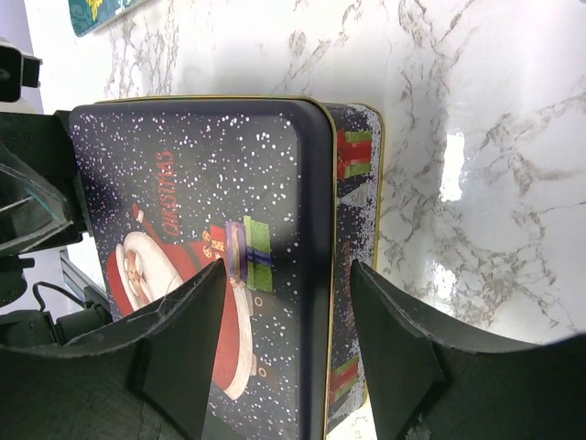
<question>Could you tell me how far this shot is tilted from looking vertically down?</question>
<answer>47 degrees</answer>
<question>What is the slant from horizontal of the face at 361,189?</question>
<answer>86 degrees</answer>
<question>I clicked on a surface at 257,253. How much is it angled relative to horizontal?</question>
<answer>7 degrees</answer>
